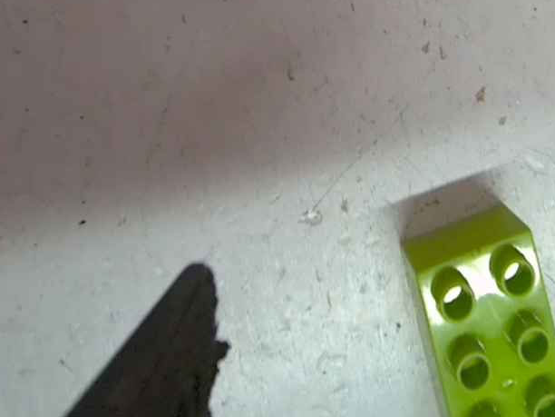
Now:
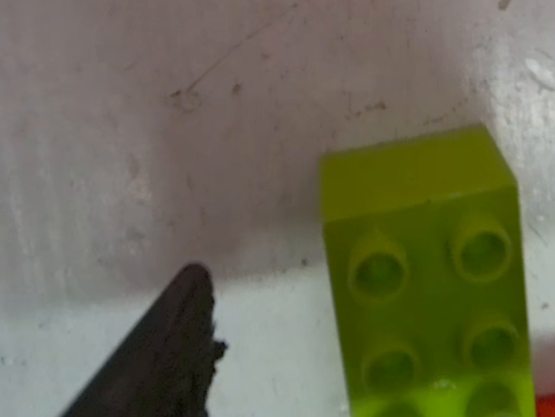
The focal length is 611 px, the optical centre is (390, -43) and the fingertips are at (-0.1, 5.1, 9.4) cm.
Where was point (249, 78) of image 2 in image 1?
[351, 195]
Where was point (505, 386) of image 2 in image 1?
[548, 377]
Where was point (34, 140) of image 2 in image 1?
[217, 260]
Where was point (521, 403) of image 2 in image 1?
out of view
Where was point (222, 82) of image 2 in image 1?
[334, 200]
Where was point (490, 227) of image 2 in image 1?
[520, 260]
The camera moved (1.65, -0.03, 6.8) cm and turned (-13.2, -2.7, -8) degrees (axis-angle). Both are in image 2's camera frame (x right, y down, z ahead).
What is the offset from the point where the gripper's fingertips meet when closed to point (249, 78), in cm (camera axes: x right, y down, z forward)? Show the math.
Same point in image 1: (351, 195)
Lens distortion: small
Without the rotation = (351, 195) rotated by (13.2, 2.7, 8) degrees = (360, 39)
Parallax in x = 360 − 249 = 111 px
Pixels from centre = 360 − 390 = -30 px
Depth = (focal length × move right − pixels from centre × move ahead) / parallax = (611 × 1.65 − (-30) × 6.8) / 111 = (1008.15 − (-204)) / 111 = 1212.15 / 111 = 10.9 cm
Right of the camera ≈ -2.5 cm
Down from the camera ≈ 2.0 cm
From the fingertips = (right, down, depth) − fingertips = (-2.5, 2.0, 10.9) − (-0.1, 5.1, 9.4) = (-2.4, -3.1, 1.5) cm
Would the fingertips close on that exact spot? no
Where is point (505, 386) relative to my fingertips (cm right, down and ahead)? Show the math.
Same point in image 1: (548, 377)
Lens distortion: small
Without the rotation = (548, 377) rotated by (13.2, 2.7, 8) degrees = (514, 216)
Parallax in y = 216 − 386 = -170 px
Pixels from centre = 216 − (-43) = 259 px
Depth = (focal length × move down − pixels from centre × move ahead) / parallax = (611 × (-0.03) − 259 × 6.8) / (-170) = (-18.33 − 1761.2) / (-170) = -1779.53 / (-170) = 10.5 cm
Right of the camera ≈ 2.0 cm
Down from the camera ≈ 6.9 cm
From the fingertips = (right, down, depth) − fingertips = (2.0, 6.9, 10.5) − (-0.1, 5.1, 9.4) = (2.1, 1.8, 1.1) cm
Would the fingertips close on that exact spot? no
